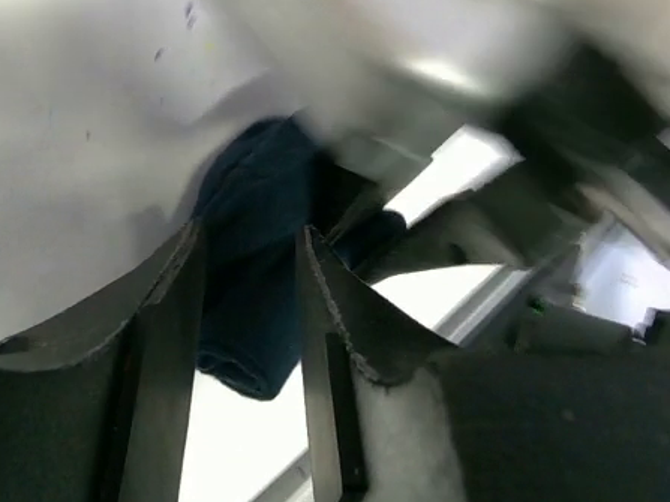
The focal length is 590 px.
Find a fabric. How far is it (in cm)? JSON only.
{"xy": [260, 197], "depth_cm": 17.9}
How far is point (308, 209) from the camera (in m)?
0.188
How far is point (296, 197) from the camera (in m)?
0.185
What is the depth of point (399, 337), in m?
0.079
